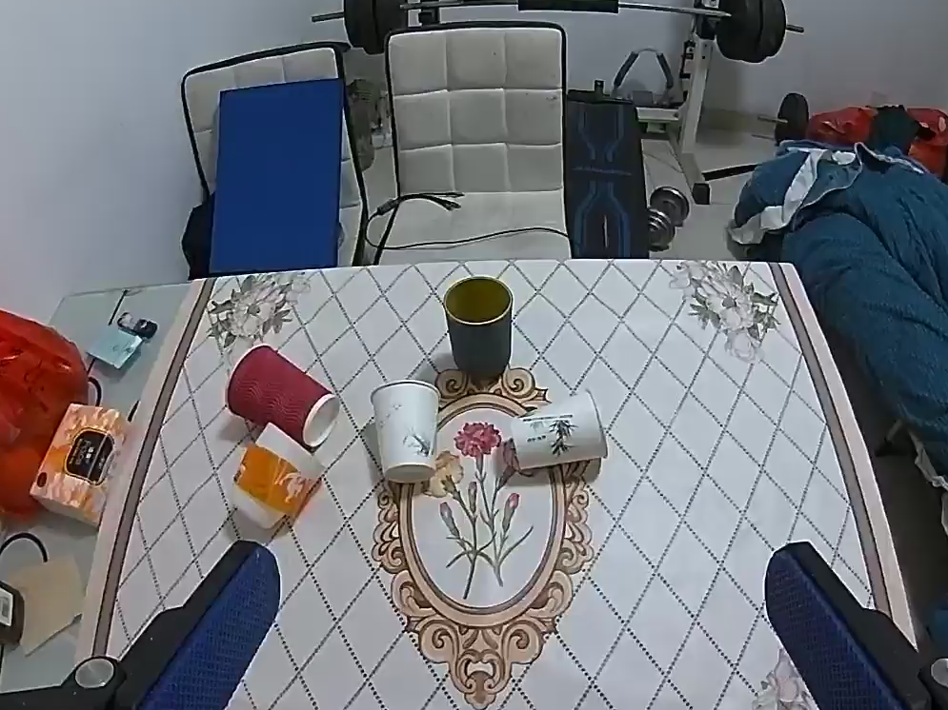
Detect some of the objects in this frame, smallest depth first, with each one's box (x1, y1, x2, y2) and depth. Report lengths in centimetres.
- orange tissue pack: [30, 404, 129, 526], 52.9 cm
- orange and white cup: [231, 424, 324, 529], 53.1 cm
- white paper cup: [508, 392, 608, 470], 56.9 cm
- white paper cup: [372, 381, 439, 483], 57.8 cm
- red paper cup: [227, 345, 339, 448], 58.3 cm
- dark green cup: [444, 277, 513, 383], 63.8 cm
- white cushioned chair: [181, 42, 368, 266], 111.0 cm
- blue board: [210, 78, 344, 274], 114.5 cm
- white cushioned chair: [369, 23, 572, 263], 125.0 cm
- blue board: [563, 90, 649, 259], 181.3 cm

